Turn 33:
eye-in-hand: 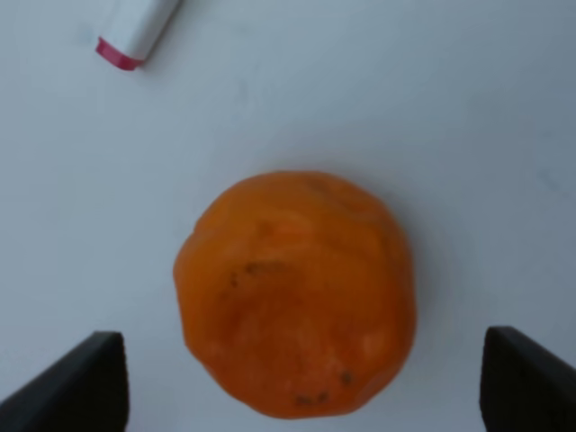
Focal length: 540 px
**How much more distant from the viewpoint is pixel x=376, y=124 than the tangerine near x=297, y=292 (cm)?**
3.7 cm.

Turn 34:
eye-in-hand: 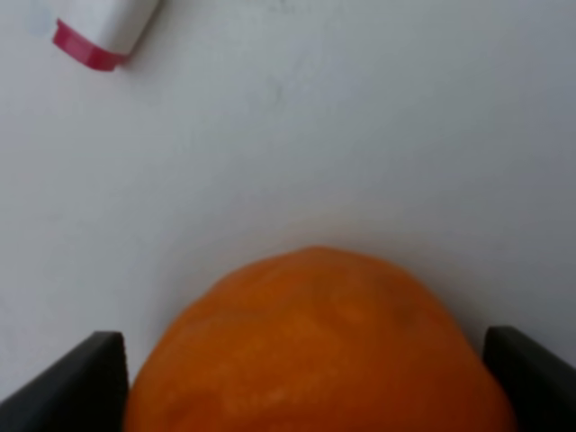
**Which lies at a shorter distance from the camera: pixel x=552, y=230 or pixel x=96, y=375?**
Pixel x=96, y=375.

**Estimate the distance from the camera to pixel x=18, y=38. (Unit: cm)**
12.7 cm.

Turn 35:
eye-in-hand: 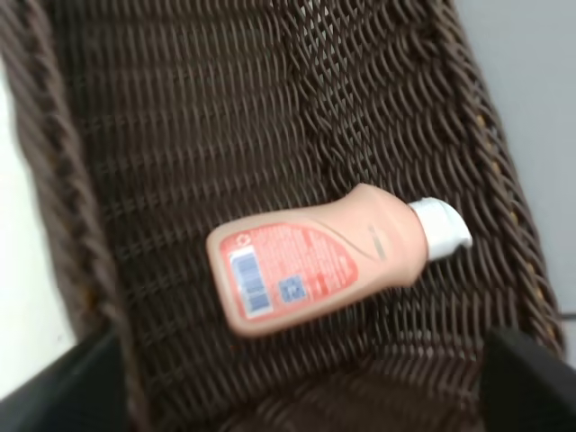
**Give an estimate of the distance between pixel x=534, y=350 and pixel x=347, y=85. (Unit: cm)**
25.5 cm.

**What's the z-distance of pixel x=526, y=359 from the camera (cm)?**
9.9 cm.

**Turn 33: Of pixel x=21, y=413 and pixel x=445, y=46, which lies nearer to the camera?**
Pixel x=21, y=413.

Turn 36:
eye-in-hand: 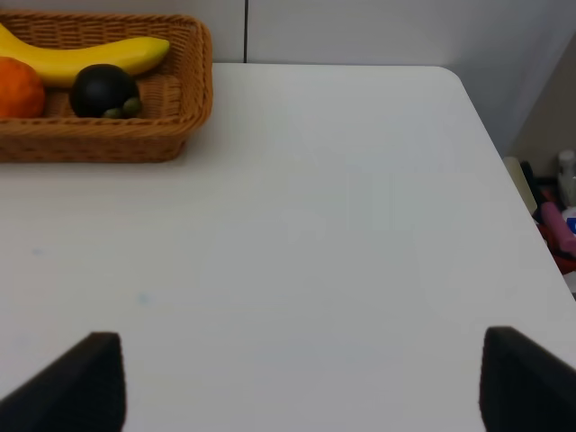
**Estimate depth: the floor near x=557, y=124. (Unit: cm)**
80.8 cm.

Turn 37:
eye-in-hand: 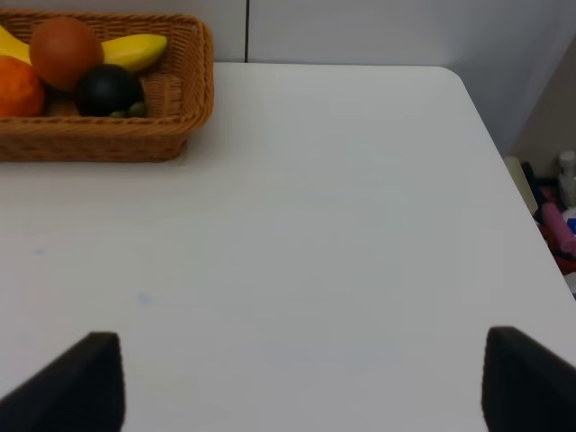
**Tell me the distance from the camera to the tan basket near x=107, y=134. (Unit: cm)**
46.1 cm.

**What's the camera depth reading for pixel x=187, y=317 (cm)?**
41.9 cm.

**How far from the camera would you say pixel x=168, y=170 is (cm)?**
52.9 cm.

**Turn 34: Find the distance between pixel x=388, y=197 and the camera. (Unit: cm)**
12.7 cm.

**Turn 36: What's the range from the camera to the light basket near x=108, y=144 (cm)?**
48.7 cm.

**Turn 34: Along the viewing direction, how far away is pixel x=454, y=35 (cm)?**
11.7 cm.

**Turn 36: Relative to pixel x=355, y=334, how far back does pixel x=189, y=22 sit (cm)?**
17.0 cm.

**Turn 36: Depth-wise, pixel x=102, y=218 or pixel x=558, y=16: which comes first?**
Pixel x=102, y=218.

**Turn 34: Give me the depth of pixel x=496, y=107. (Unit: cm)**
12.0 cm.

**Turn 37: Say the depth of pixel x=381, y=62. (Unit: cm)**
68.4 cm.

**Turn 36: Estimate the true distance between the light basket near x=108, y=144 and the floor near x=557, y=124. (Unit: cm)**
64.8 cm.

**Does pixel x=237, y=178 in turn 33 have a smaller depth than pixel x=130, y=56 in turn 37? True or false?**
True.

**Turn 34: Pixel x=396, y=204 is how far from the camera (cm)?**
12.7 cm.

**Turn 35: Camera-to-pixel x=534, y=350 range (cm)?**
10.3 cm.

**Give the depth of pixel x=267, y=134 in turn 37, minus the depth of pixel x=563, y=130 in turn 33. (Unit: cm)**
40.6 cm.

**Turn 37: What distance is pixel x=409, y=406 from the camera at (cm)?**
38.5 cm.

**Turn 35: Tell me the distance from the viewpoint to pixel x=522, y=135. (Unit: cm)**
39.6 cm.

